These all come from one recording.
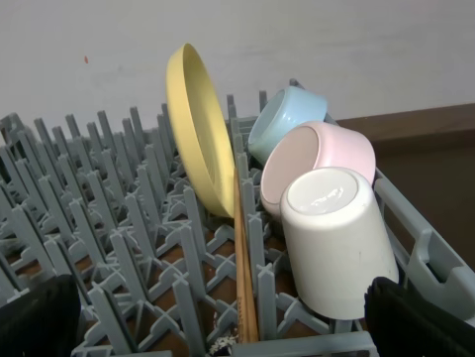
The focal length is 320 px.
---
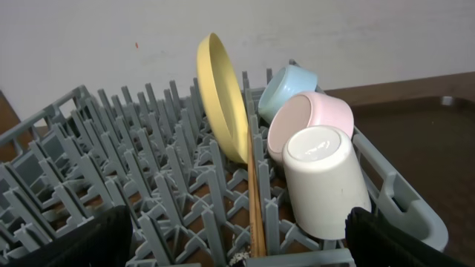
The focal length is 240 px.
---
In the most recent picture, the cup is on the right.
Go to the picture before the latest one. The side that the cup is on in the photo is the right.
